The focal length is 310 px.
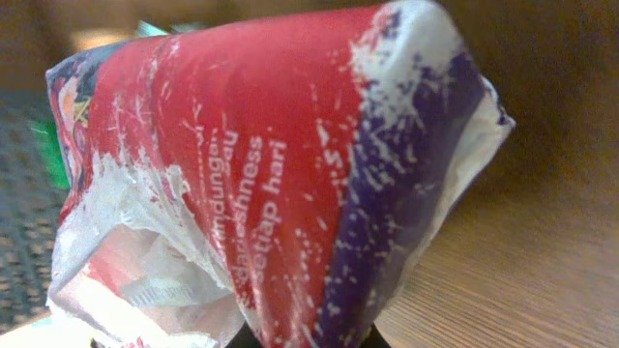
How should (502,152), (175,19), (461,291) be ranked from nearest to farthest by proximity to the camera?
(502,152) < (461,291) < (175,19)

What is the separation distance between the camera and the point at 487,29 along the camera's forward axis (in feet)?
0.30

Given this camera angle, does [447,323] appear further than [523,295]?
Yes

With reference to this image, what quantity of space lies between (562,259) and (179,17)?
0.26 m

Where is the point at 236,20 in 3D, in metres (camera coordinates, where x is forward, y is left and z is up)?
(0.178, 0.040, 0.087)

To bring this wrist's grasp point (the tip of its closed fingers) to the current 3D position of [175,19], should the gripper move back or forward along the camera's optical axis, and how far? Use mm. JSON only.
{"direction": "forward", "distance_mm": 140}

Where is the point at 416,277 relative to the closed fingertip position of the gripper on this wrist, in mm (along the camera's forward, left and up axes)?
(36, -46, -9)

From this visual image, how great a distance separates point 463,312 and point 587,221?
54 millimetres

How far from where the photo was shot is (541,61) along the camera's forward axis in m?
0.08

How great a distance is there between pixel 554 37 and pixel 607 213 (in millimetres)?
48

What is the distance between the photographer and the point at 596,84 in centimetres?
7.7

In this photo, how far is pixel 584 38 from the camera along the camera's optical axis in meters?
0.08

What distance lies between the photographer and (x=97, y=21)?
39.1cm

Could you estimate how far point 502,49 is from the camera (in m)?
0.09

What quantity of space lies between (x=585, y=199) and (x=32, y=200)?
614mm

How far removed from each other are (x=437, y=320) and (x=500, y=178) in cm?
6.6

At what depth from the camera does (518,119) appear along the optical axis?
0.09 metres

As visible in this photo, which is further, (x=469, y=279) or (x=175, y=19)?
(x=175, y=19)

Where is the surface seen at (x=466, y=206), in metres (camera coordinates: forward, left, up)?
(0.108, -0.055, -0.012)

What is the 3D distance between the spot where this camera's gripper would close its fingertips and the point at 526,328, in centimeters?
7.5

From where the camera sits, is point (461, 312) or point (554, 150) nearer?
point (554, 150)

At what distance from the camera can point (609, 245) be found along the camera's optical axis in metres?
0.08

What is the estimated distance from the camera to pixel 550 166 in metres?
0.09

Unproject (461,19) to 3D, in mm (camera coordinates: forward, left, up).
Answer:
(95, -47, 47)

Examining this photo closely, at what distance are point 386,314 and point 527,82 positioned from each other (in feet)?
0.37

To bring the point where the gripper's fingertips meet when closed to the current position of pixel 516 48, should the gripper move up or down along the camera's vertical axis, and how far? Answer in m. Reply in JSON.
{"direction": "up", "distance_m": 0.070}

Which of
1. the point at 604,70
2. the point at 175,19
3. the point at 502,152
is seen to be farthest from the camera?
the point at 175,19
